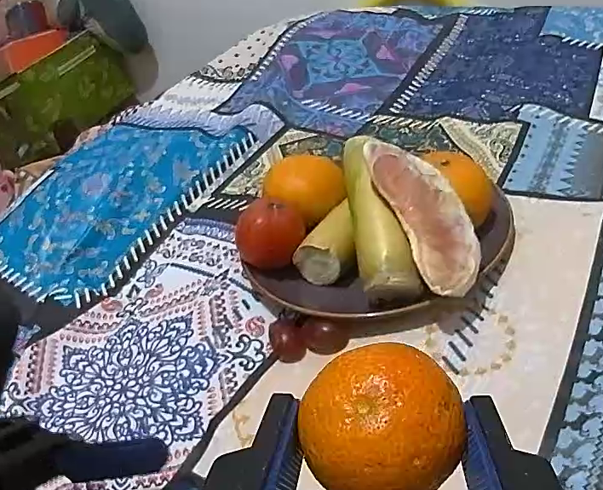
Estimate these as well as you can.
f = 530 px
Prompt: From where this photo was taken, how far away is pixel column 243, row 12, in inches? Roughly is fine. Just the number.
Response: 59

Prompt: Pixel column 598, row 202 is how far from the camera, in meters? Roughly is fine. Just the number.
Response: 0.35

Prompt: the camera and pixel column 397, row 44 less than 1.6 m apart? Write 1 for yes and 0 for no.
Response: 1

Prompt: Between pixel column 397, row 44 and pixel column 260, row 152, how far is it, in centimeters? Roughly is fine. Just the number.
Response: 26

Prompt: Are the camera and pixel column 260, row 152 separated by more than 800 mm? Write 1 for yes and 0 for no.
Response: 0

